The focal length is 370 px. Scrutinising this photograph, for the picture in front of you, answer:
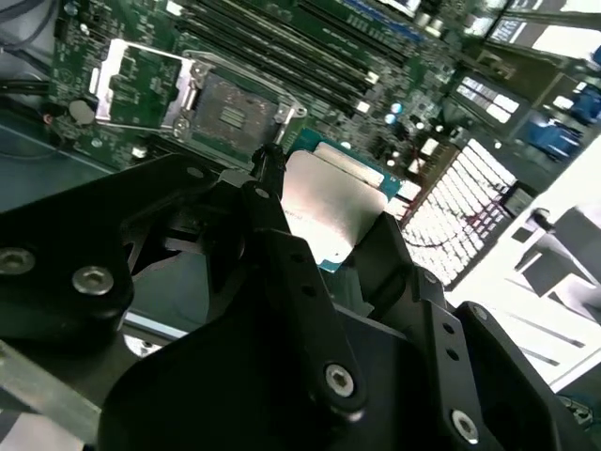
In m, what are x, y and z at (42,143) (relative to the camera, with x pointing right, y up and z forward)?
(-0.220, 0.068, 0.316)

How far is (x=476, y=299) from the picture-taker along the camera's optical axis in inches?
7.74

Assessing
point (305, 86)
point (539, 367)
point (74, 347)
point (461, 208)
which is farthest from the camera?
point (539, 367)

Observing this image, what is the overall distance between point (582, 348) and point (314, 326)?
0.538 m

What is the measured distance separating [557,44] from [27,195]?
0.400m

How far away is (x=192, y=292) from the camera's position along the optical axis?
0.258m

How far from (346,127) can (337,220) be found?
171 mm

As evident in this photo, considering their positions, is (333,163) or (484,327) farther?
(333,163)

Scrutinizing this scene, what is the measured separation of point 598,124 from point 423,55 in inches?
5.91

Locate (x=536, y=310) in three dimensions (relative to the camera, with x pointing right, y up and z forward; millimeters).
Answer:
(275, -102, 427)

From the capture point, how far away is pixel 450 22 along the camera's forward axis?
261 mm

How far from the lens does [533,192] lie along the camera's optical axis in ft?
0.563

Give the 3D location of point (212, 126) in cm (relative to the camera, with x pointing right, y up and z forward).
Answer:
(-7.1, 7.9, 30.5)

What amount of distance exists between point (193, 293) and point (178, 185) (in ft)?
0.568

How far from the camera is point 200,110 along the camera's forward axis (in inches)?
11.74

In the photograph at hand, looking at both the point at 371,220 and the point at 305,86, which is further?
the point at 305,86

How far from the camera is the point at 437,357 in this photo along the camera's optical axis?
8.2cm

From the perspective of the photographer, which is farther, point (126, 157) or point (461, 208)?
point (126, 157)

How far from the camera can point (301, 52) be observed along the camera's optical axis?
275mm

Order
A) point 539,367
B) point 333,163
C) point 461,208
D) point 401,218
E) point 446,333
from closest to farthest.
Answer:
point 446,333, point 333,163, point 461,208, point 401,218, point 539,367

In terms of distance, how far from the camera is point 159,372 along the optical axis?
0.060 meters

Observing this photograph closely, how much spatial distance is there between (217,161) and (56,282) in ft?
0.888

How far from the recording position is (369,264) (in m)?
0.147
